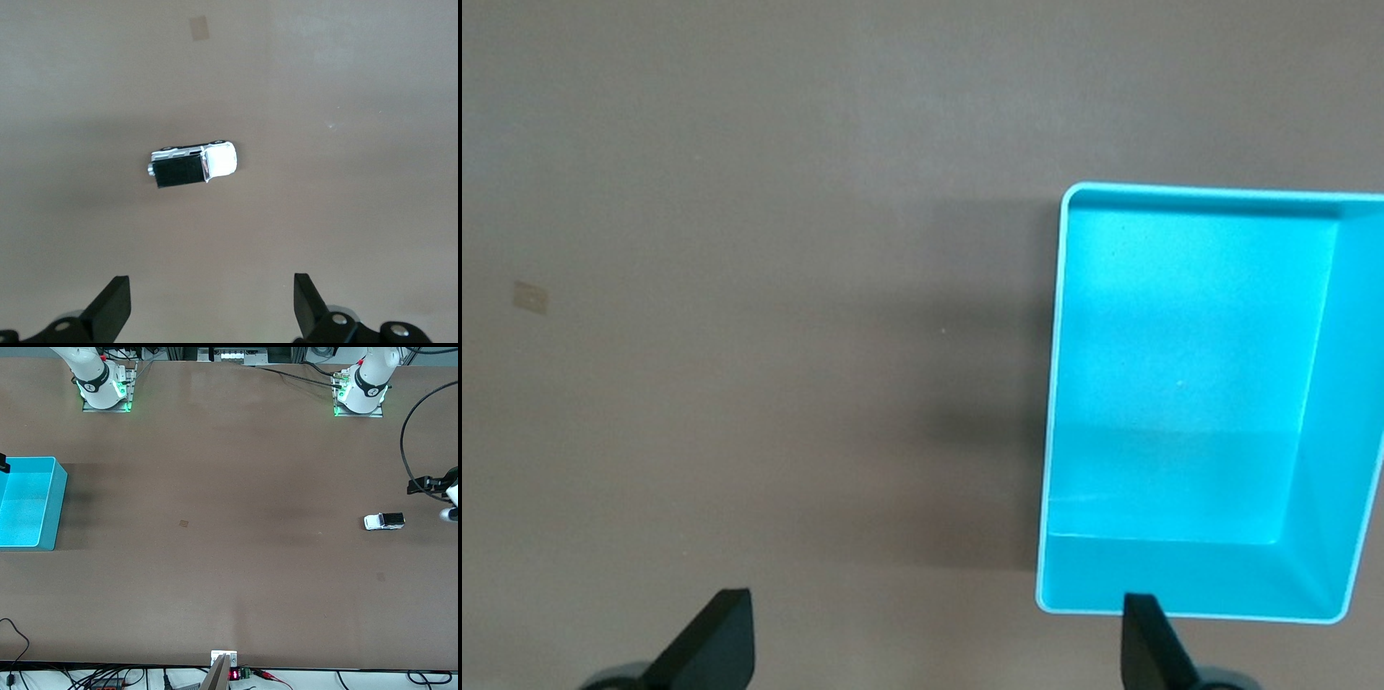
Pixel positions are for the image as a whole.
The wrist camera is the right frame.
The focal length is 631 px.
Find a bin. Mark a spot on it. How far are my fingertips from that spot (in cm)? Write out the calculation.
Where the fingertips would meet: pixel (943, 609), depth ≈ 16.4 cm
Bin: pixel (1371, 396), depth ≈ 45.2 cm
Ahead = object depth − fingertip depth = 45.2 − 16.4 = 28.8 cm
Right of the fingertips ≈ 29.1 cm
Down from the fingertips ≈ -4.8 cm
Straight-line distance = √(ahead² + right² + down²) = √(28.8² + 29.1² + (-4.8)²) = 41.2 cm
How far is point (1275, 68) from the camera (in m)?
0.47
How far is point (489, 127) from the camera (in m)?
0.49
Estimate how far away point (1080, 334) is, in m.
0.53
